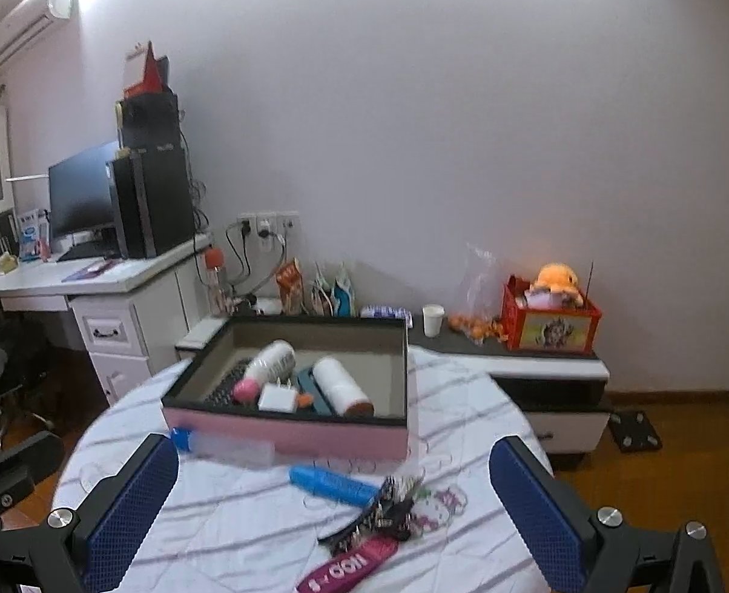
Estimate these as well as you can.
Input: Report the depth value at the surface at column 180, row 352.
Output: 1.167 m
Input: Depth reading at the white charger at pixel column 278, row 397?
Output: 0.393 m
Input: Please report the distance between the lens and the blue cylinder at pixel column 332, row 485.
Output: 0.321 m
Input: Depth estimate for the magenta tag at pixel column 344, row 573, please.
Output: 0.226 m
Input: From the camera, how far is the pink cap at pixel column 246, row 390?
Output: 0.424 m
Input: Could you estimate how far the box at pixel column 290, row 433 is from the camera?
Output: 0.364 m
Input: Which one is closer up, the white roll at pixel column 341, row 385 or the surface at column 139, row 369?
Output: the white roll at pixel column 341, row 385
